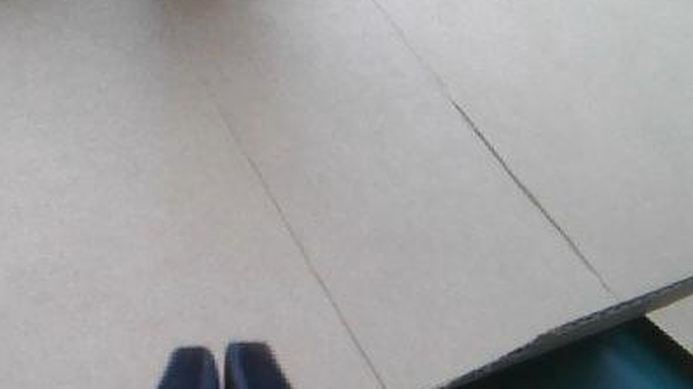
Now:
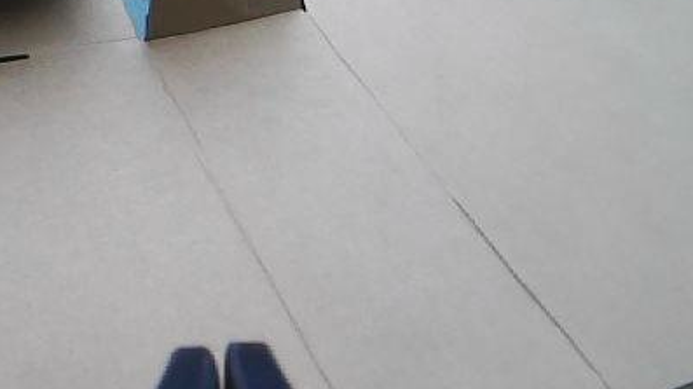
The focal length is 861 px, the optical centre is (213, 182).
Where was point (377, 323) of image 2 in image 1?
[374, 226]
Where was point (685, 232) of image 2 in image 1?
[688, 135]
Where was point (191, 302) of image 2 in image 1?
[183, 206]
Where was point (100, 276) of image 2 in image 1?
[90, 180]
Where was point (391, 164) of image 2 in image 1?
[390, 67]
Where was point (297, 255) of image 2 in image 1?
[292, 159]
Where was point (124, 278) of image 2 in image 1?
[115, 182]
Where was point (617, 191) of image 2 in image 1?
[620, 93]
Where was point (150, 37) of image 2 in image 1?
out of view
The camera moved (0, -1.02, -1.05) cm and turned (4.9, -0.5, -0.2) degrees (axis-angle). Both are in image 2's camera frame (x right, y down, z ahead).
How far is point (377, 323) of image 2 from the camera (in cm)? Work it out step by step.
Match in image 1: (374, 226)
Lens distortion: small
With the camera's turn undone = (374, 226) rotated by (-4.9, 0.5, 0.2) degrees = (383, 301)
Parallax in y = 301 − 323 = -22 px
Pixels from centre = 301 − 182 = 119 px
Depth = (focal length × move down − pixels from centre × move ahead) ÷ parallax = (861 × (-1.02) − 119 × (-1.05)) ÷ (-22) = (-878.22 − (-124.95)) ÷ (-22) = -753.27 ÷ (-22) = 34.2 cm
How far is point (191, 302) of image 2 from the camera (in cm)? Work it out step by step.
Match in image 1: (183, 206)
Lens distortion: small
With the camera's turn undone = (183, 206) rotated by (-4.9, 0.5, 0.2) degrees = (190, 280)
Parallax in y = 280 − 302 = -22 px
Pixels from centre = 280 − 182 = 98 px
Depth = (focal length × move down − pixels from centre × move ahead) ÷ parallax = (861 × (-1.02) − 98 × (-1.05)) ÷ (-22) = (-878.22 − (-102.9)) ÷ (-22) = -775.32 ÷ (-22) = 35.2 cm
